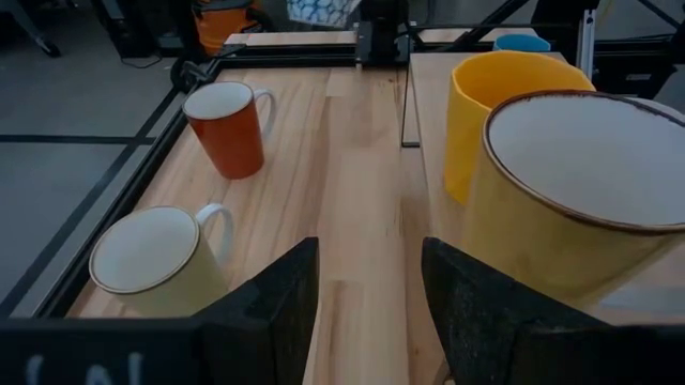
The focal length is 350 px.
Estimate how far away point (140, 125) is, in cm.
215.6
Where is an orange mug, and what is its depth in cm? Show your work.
Location: (219, 108)
Endpoints: (217, 82), (261, 165)
Size in pixels = sqrt((261 - 217)**2 + (165 - 82)**2) = 94 px
Actual size ~ 13.4 cm
Distance = focal length * actual size / size in pixels = 350 * 13.4 / 94 = 49.9 cm
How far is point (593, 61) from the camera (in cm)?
68.4
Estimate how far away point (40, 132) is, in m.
2.162
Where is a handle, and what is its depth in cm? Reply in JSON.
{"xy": [212, 208], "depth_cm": 36.2}
